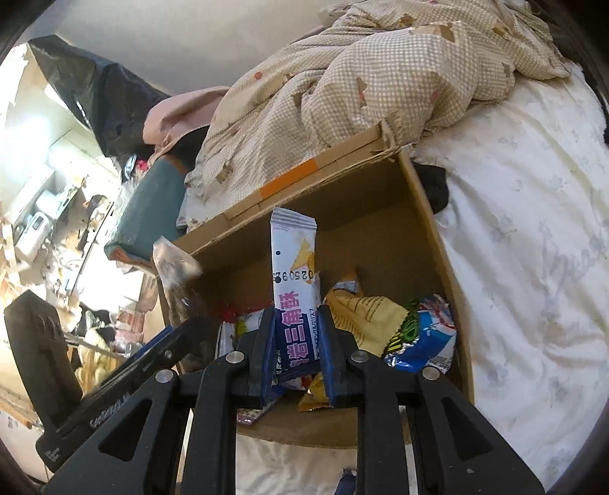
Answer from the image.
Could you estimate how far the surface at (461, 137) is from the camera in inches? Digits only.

9.6

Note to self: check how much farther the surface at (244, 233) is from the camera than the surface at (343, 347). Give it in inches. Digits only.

4.1

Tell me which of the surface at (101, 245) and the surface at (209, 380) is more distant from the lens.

surface at (101, 245)

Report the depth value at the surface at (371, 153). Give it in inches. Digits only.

10.8

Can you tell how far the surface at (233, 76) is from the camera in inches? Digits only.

44.9

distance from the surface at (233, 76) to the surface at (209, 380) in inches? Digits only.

64.0

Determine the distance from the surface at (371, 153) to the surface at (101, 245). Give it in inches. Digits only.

114.9

